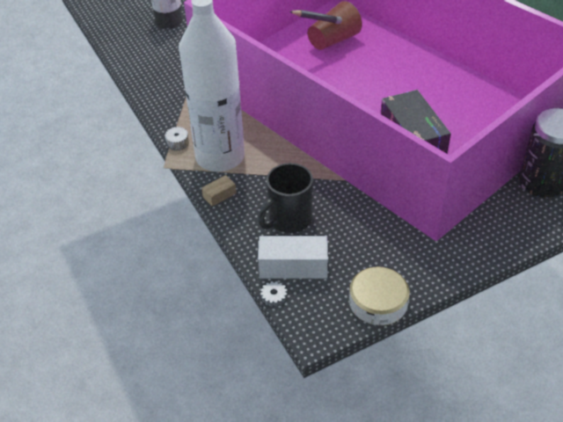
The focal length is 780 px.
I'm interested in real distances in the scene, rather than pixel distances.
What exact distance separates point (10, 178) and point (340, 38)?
130.5cm

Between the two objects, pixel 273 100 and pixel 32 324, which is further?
pixel 32 324

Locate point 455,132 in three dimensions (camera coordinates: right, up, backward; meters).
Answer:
(0.308, 0.140, -1.395)

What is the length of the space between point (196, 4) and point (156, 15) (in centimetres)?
52.6

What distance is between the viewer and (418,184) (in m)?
1.184

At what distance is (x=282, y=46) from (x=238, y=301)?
748 mm

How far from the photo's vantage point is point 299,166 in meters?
1.231

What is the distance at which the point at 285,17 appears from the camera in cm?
161.5

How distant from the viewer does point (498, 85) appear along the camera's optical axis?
4.854ft

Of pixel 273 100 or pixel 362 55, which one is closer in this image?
pixel 273 100

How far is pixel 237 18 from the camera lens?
1.514 metres

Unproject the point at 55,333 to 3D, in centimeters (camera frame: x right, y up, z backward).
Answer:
(-58.4, -31.8, -199.7)

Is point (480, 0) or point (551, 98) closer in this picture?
point (551, 98)

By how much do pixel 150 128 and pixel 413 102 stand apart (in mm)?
477

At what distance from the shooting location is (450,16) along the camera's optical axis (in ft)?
4.873

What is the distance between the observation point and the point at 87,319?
6.641ft

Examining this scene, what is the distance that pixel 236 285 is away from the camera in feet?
6.853
